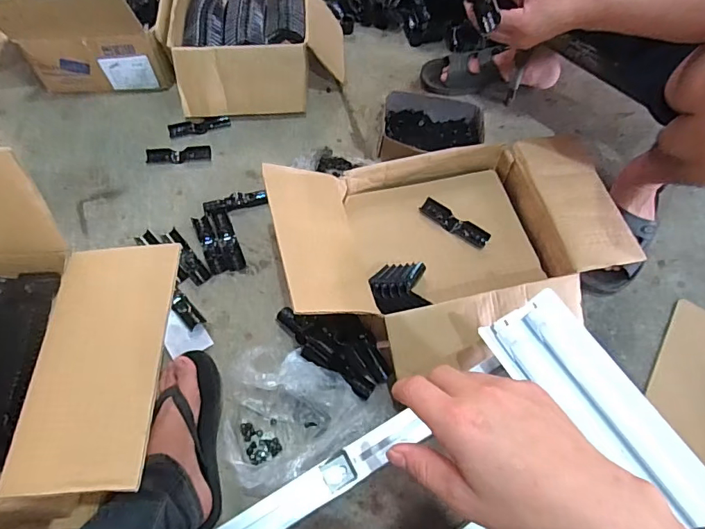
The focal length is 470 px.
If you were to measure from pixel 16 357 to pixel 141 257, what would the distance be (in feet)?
0.638

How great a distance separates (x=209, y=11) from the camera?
1090 mm

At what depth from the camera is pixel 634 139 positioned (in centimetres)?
106.9

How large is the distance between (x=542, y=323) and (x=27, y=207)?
62.6 centimetres

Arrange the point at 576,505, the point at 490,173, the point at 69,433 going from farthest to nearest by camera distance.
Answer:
the point at 490,173
the point at 69,433
the point at 576,505

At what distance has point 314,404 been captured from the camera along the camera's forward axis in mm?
708

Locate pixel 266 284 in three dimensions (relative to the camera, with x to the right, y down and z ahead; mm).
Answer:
(-156, 36, 845)

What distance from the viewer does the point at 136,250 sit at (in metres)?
0.539

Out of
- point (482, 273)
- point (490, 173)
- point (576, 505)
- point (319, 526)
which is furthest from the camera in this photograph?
point (490, 173)

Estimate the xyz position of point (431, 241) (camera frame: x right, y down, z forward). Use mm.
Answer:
(137, -40, 813)

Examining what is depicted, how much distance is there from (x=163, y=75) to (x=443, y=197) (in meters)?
0.683

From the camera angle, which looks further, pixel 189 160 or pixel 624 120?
pixel 624 120

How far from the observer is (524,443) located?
25.4cm

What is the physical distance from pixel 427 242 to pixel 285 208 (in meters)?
0.260

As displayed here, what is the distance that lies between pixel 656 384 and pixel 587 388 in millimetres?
340

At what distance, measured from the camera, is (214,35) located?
1066 mm

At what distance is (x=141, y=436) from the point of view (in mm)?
439

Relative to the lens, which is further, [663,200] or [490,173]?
[663,200]

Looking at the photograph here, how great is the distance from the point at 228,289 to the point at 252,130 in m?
0.386

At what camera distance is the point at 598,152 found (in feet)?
3.406

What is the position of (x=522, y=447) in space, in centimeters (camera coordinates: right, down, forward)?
(9.1, 9.8, 25.2)

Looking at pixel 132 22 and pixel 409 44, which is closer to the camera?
pixel 132 22

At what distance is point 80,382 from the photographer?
1.565 feet
